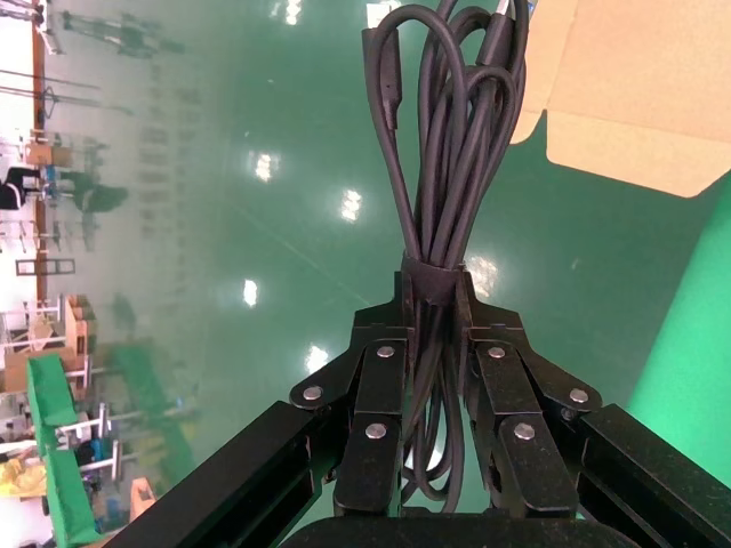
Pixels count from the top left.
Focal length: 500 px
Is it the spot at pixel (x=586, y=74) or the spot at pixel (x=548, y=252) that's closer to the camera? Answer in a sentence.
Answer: The nearer to the camera, of the spot at pixel (x=586, y=74) and the spot at pixel (x=548, y=252), is the spot at pixel (x=586, y=74).
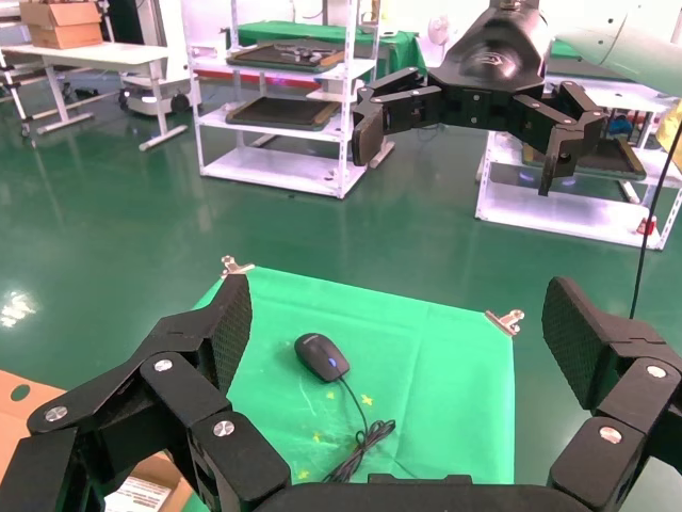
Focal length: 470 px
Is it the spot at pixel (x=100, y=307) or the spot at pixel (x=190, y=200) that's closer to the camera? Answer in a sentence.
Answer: The nearer to the camera, of the spot at pixel (x=100, y=307) and the spot at pixel (x=190, y=200), is the spot at pixel (x=100, y=307).
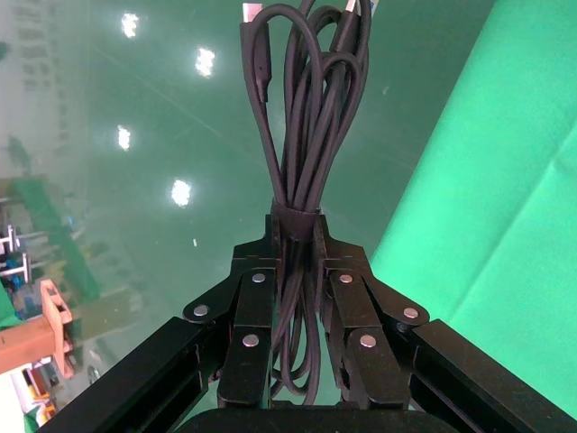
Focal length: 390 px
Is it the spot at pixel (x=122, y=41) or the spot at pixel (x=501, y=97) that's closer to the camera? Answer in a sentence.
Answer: The nearer to the camera, of the spot at pixel (x=122, y=41) and the spot at pixel (x=501, y=97), is the spot at pixel (x=501, y=97).
